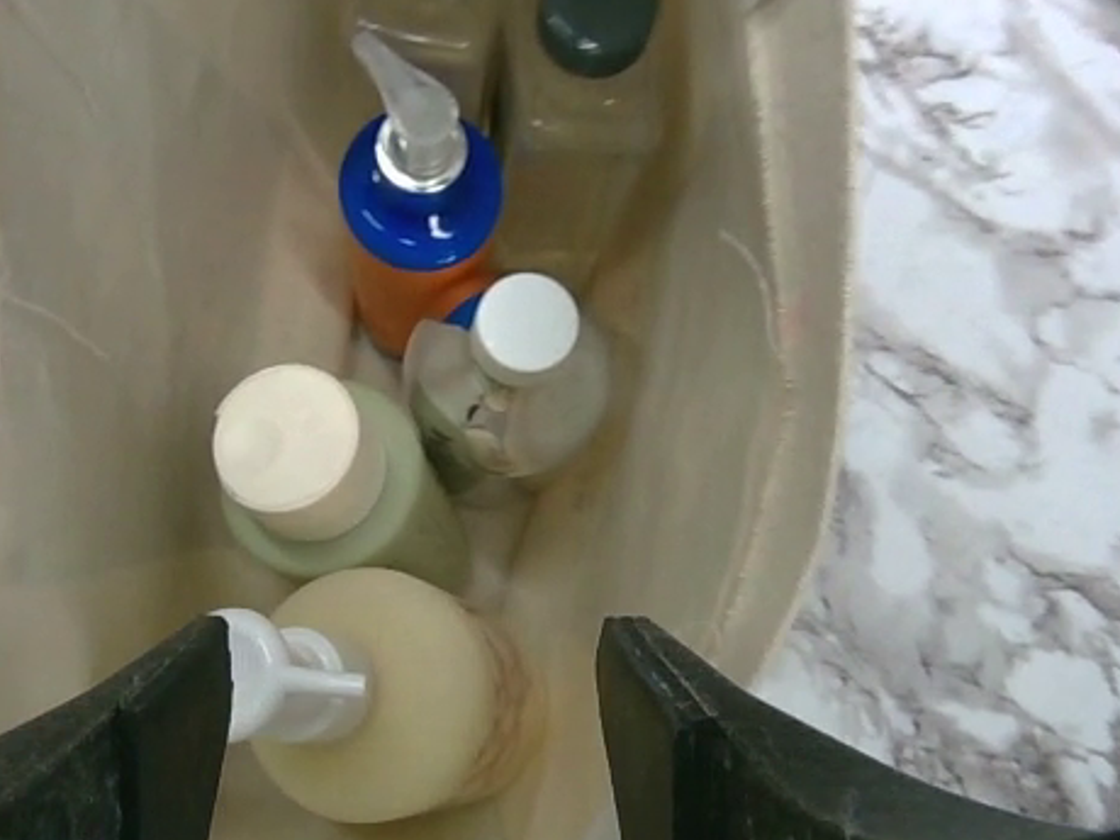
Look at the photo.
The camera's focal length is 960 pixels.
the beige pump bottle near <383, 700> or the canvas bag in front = the canvas bag
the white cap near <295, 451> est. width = 2.2in
